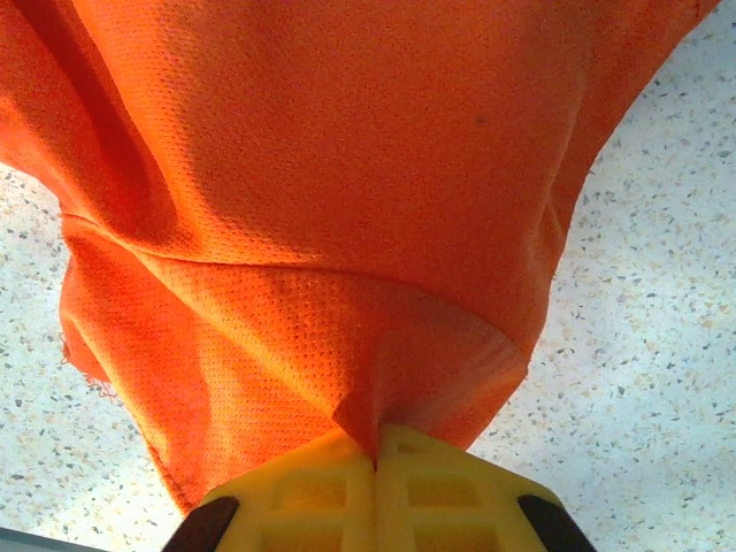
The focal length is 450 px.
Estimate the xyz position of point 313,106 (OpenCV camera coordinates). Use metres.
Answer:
(-0.012, -0.039, 0.099)

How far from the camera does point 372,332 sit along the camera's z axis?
90 mm

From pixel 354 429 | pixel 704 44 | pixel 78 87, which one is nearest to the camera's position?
pixel 354 429

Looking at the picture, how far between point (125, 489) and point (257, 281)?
16.9cm

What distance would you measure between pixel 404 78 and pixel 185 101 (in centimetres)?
4.9

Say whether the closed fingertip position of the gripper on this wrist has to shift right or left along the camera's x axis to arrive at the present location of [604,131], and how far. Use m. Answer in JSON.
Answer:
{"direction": "right", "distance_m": 0.084}

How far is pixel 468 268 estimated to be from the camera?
4.17 inches

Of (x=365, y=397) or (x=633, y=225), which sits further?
(x=633, y=225)

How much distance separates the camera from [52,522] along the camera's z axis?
20.5 cm

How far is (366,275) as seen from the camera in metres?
0.095

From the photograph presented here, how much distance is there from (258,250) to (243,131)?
0.085 feet

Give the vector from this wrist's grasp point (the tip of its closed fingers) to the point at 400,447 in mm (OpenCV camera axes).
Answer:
(4, -5, -13)

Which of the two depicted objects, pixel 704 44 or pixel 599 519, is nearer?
pixel 704 44

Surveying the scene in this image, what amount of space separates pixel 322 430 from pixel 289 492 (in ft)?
0.102

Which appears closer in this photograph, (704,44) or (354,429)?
(354,429)

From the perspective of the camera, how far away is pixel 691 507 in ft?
0.695

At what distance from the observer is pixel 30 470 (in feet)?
0.648

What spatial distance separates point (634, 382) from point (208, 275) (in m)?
0.184

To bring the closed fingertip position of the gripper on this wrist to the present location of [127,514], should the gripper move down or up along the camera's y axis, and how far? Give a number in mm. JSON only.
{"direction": "down", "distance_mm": 73}

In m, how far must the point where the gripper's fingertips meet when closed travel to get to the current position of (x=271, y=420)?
0.028

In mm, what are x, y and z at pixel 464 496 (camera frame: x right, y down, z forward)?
(15, 34, 70)

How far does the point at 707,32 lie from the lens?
15.7cm

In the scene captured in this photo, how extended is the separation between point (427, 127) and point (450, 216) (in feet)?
0.073

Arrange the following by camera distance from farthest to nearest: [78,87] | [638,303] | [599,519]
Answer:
[599,519], [638,303], [78,87]

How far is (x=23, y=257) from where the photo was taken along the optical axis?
17.2 cm

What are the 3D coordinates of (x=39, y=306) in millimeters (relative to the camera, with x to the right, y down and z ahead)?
(-132, 10, 178)

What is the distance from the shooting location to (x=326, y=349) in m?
0.087
